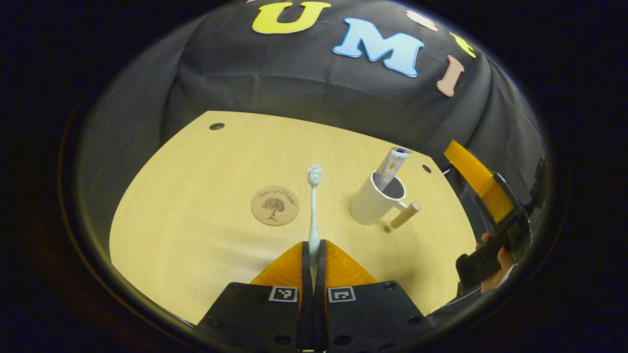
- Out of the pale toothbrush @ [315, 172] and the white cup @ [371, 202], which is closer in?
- The pale toothbrush
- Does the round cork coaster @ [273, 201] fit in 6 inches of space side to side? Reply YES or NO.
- YES
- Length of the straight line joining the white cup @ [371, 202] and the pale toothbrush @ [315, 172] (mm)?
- 195 millimetres
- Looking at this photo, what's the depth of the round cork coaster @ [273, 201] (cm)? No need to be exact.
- 34 centimetres
